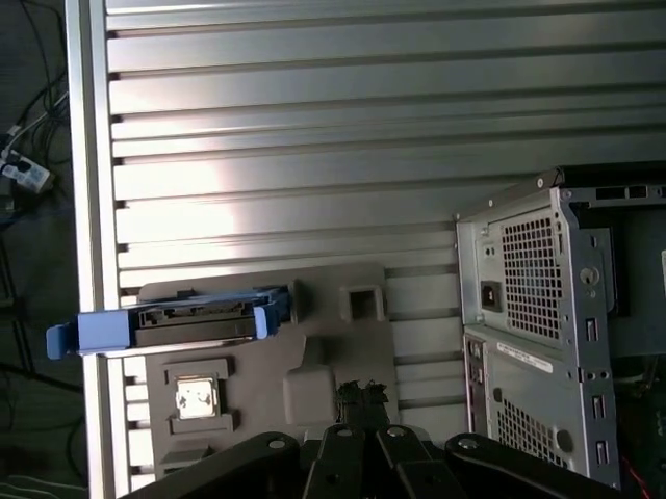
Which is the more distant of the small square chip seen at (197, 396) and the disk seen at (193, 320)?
small square chip
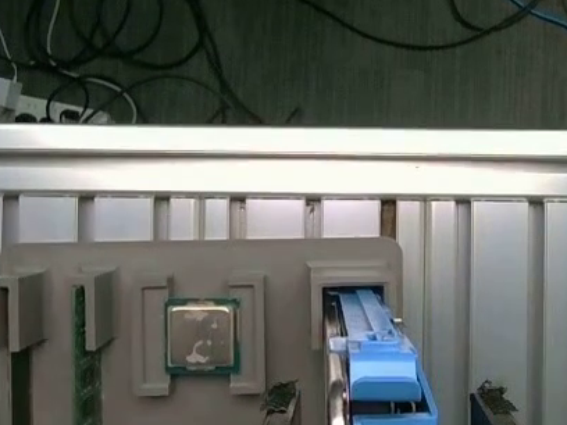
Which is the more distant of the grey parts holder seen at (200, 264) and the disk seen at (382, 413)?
grey parts holder
